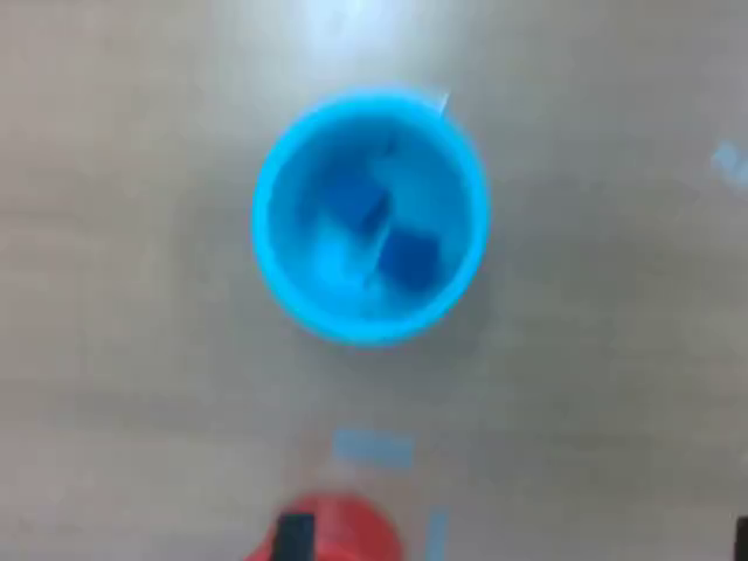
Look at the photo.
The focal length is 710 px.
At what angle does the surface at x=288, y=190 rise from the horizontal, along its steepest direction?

around 82°

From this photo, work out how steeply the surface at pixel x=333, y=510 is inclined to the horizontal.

around 83°

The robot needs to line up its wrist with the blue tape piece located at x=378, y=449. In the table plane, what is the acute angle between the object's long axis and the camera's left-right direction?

around 8°

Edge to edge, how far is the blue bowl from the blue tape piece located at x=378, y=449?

around 7.3 cm

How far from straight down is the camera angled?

around 10°

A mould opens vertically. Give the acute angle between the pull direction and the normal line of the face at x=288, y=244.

around 86°

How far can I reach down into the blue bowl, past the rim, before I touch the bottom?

around 7.3 cm

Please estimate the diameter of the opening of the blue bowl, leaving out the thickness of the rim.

around 9.2 cm

